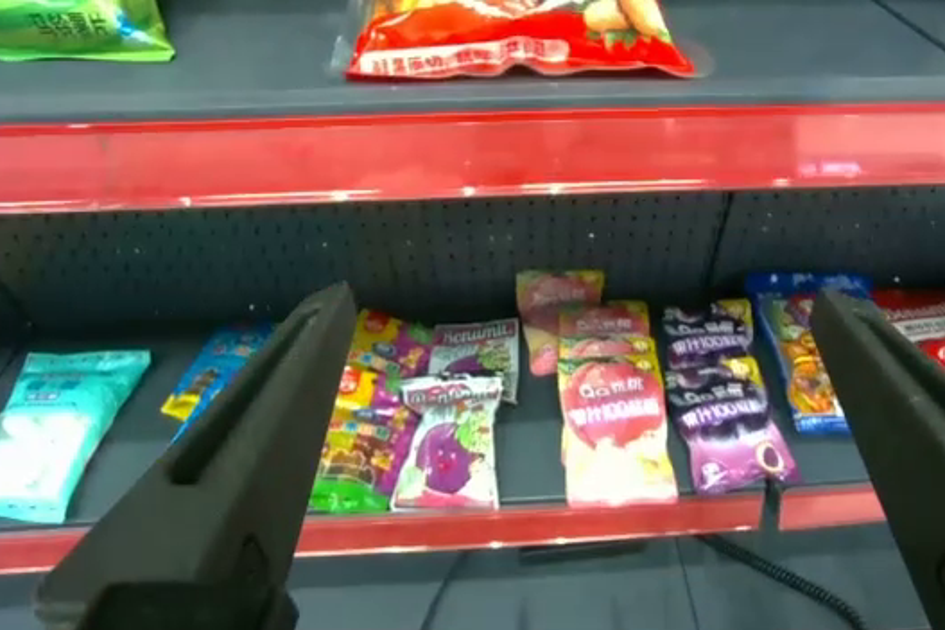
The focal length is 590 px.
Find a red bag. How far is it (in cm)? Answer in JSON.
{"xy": [429, 38], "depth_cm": 29.5}
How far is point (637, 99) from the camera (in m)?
0.284
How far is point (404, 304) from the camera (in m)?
0.756
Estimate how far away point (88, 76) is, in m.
0.306
